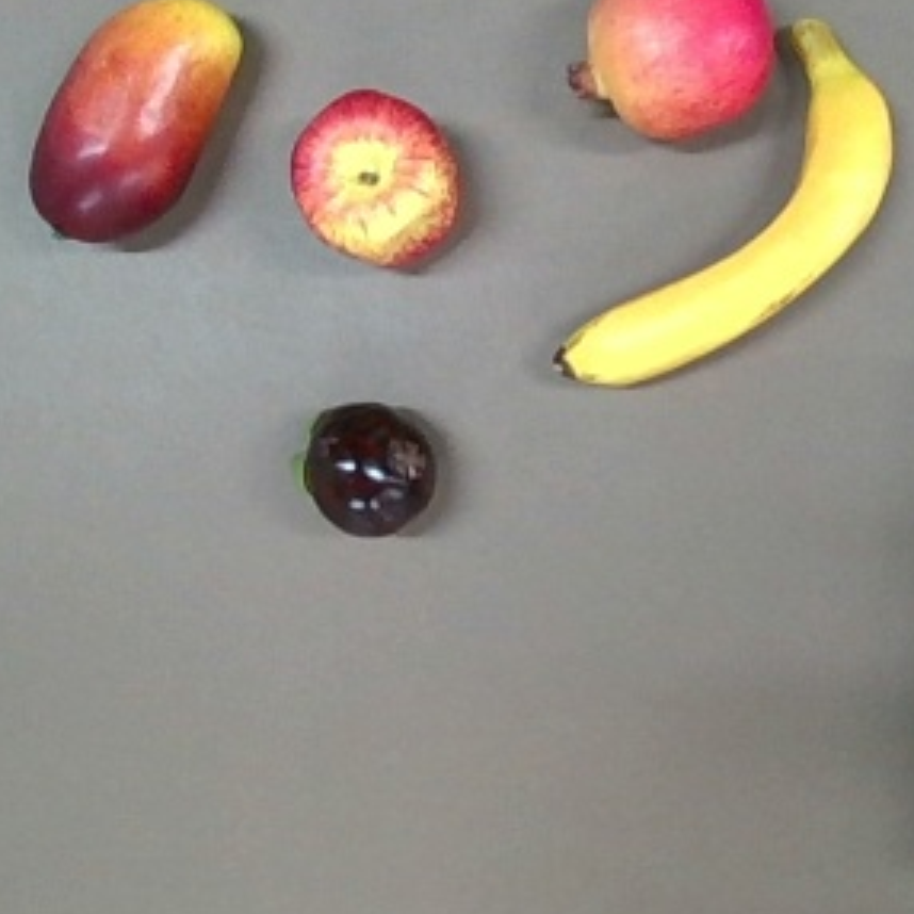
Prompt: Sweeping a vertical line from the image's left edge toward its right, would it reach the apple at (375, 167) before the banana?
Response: yes

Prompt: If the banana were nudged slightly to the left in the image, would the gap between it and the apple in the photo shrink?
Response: yes

